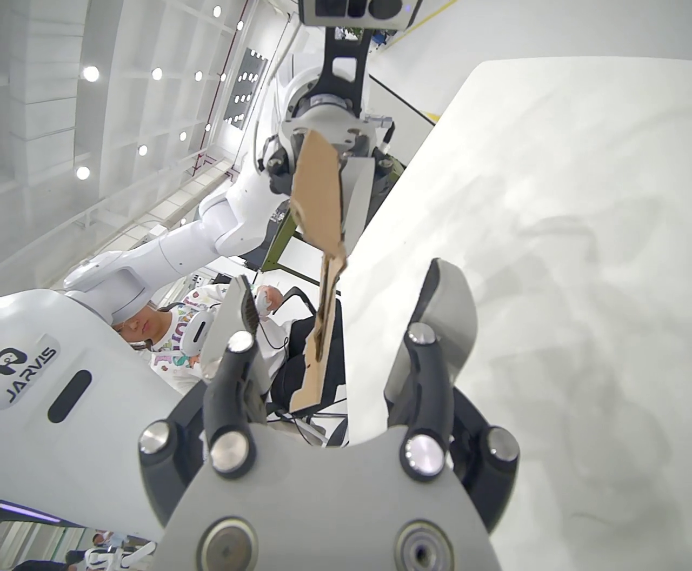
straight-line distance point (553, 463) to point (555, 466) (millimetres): 3
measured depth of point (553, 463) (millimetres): 176
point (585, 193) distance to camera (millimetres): 231
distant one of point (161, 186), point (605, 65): point (161, 186)
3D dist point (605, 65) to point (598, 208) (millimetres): 176
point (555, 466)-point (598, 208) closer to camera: point (555, 466)
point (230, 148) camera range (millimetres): 6046
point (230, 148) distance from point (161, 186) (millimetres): 1771
